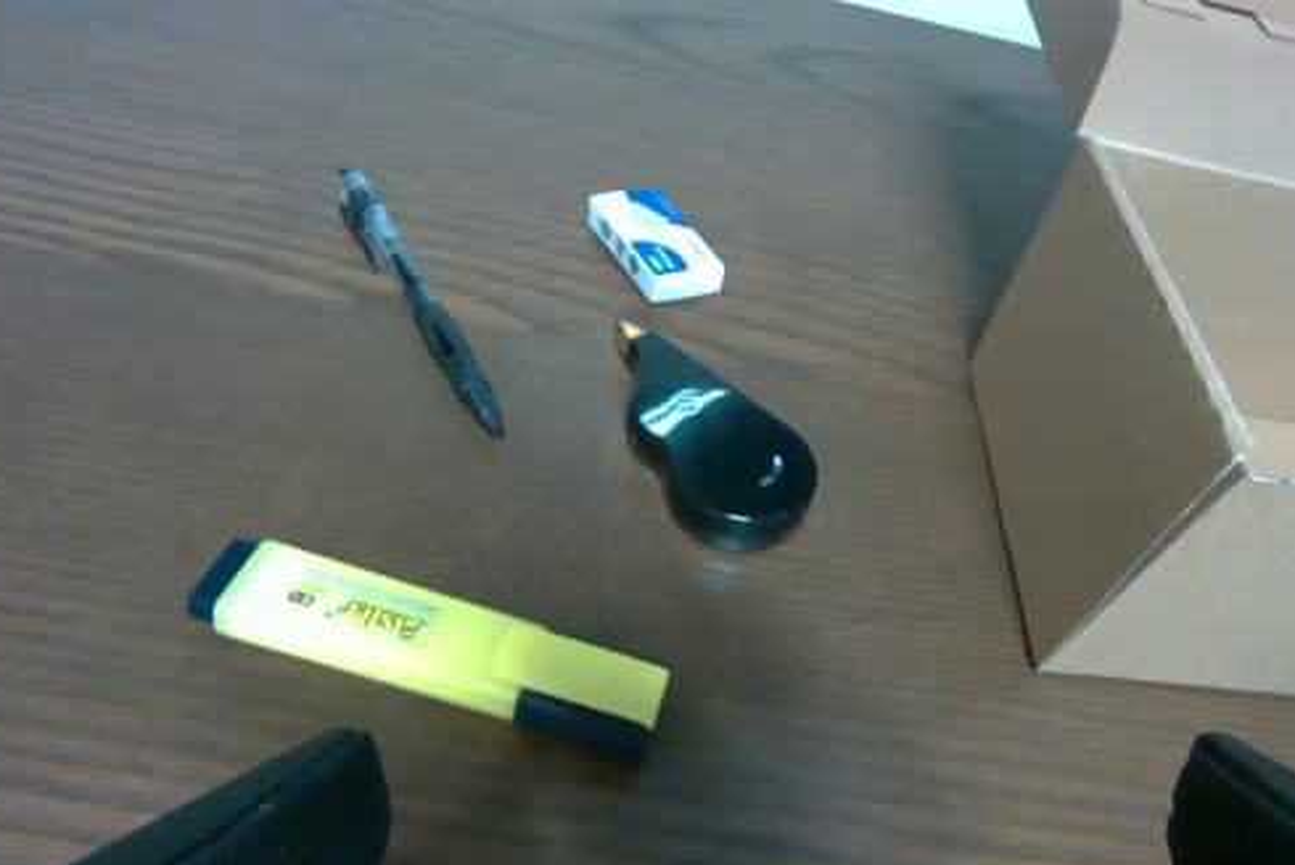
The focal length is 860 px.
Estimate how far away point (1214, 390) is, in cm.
19.3
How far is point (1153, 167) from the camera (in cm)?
28.0
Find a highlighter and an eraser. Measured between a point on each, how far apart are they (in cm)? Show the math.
Highlighter: at (286, 599), depth ≈ 20.6 cm
Eraser: at (675, 268), depth ≈ 31.3 cm
Gap in the image plane ≈ 13.3 cm
Depth gap = 31.3 - 20.6 = 10.7 cm
Total distance = √(gap in the image plane² + depth gap²) = √(13.3² + 10.7²) = 17.1 cm
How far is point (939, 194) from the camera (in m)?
0.418
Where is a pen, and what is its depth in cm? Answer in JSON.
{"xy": [363, 212], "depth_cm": 30.6}
